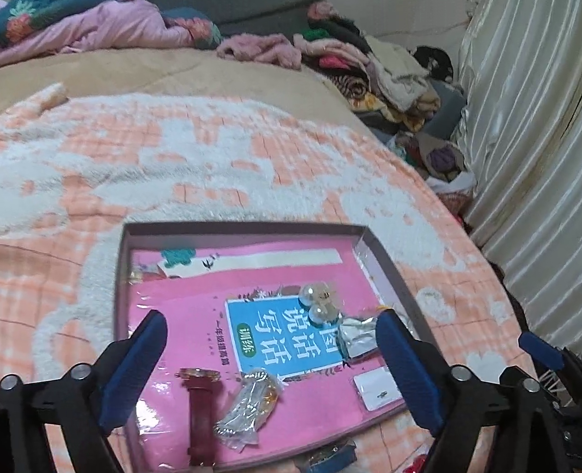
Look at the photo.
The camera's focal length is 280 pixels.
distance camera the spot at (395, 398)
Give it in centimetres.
23.4 centimetres
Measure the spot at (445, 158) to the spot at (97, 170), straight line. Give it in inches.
62.4 inches
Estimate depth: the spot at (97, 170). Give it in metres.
0.323 metres
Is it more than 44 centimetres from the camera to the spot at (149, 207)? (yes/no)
No
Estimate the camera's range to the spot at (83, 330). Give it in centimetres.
18.8 centimetres
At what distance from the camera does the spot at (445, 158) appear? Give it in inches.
54.1 inches
